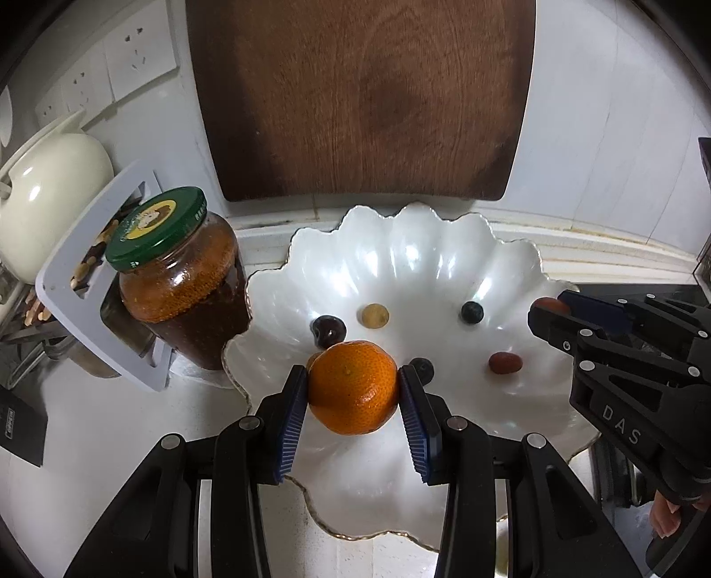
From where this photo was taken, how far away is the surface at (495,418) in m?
0.183

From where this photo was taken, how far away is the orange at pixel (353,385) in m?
0.101

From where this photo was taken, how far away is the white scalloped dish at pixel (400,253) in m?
0.269

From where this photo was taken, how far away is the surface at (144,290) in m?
0.139

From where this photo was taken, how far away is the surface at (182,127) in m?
0.185

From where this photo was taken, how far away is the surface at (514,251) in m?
0.230

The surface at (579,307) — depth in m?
0.124

